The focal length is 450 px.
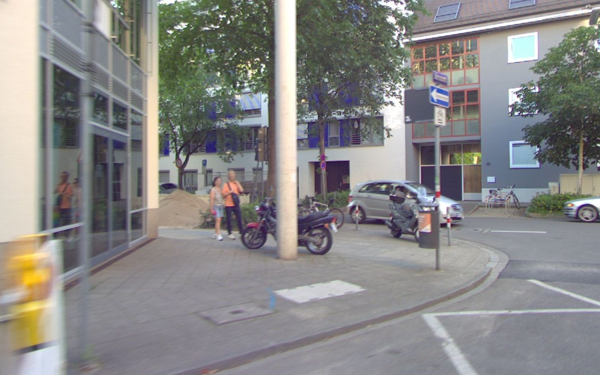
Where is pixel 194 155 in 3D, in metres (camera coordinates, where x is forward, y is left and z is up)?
(37.33, 8.77, 2.61)

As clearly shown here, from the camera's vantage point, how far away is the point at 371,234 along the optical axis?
13262mm

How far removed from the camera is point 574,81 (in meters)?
17.9

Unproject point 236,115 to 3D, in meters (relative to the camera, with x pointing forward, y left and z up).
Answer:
(32.09, 4.55, 4.97)

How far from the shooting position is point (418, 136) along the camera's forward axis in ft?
93.8

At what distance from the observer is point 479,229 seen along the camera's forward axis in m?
14.4

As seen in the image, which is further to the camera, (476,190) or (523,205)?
(476,190)

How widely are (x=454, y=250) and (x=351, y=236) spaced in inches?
117

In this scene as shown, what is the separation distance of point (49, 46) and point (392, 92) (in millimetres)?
20546

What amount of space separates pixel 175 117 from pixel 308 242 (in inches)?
827

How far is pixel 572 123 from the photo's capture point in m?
21.1

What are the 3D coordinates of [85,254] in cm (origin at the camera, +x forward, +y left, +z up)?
(880, 420, -127)

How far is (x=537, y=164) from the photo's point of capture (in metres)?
25.5

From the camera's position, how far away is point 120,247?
9065mm

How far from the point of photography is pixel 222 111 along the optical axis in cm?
3250

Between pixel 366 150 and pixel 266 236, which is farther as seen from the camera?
pixel 366 150

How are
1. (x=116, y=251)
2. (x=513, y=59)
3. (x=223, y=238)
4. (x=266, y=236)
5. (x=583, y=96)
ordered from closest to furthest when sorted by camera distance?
(x=116, y=251), (x=266, y=236), (x=223, y=238), (x=583, y=96), (x=513, y=59)

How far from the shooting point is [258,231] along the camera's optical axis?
9.74 meters

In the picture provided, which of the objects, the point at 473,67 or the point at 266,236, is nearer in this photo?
the point at 266,236

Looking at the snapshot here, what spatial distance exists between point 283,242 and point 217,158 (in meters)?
28.5

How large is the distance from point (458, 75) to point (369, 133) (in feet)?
21.2

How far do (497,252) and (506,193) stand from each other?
12.7 m

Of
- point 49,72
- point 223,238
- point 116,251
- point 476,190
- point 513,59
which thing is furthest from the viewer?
point 476,190
